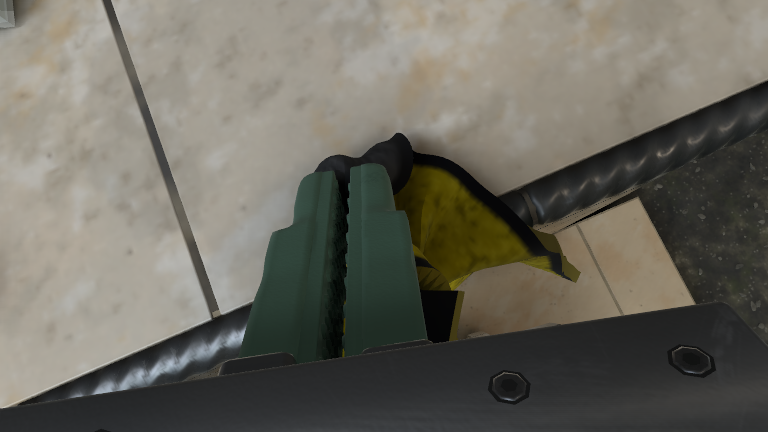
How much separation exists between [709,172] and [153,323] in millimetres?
907

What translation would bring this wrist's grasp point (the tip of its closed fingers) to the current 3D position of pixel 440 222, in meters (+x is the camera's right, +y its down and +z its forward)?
(0.030, 0.008, 0.023)

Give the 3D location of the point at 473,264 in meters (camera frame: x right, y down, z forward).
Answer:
(0.031, 0.017, 0.173)

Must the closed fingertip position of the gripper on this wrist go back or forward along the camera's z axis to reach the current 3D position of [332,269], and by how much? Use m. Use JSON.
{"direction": "back", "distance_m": 0.040}

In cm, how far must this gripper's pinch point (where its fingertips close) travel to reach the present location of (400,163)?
2.0

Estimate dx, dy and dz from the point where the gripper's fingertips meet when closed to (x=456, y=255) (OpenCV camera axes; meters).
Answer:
(0.035, 0.019, 0.020)

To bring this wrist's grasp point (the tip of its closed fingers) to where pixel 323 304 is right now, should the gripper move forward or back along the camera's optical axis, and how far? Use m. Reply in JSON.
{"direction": "back", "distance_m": 0.053}

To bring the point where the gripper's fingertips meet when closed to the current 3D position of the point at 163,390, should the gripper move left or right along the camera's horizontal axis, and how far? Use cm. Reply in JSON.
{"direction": "left", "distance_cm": 1.9}

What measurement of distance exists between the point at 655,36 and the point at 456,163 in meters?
0.087

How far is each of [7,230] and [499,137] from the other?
189mm

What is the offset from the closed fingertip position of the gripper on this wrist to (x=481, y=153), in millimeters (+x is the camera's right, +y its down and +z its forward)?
(46, -17, 31)

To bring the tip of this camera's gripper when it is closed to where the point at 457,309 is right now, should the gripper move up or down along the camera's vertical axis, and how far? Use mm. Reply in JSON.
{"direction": "down", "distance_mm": 32}

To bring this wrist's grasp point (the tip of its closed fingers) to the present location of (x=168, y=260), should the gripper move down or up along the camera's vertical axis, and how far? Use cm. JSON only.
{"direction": "down", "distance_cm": 2.2}

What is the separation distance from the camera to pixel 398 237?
0.111 meters

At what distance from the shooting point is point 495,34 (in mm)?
190

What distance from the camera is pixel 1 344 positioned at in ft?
0.607

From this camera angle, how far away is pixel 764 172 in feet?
2.712

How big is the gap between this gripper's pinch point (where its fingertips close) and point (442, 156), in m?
0.048

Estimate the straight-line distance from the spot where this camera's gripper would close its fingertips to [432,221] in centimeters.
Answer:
3.5

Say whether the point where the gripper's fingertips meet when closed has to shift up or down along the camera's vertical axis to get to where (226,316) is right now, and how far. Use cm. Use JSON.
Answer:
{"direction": "down", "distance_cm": 4.2}
